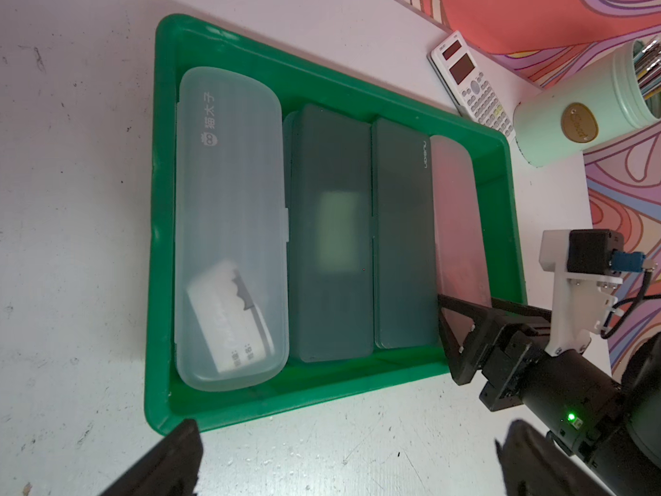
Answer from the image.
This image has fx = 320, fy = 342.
The gripper tips — how far from the pink case at x=462, y=278?
approx 28.0 cm
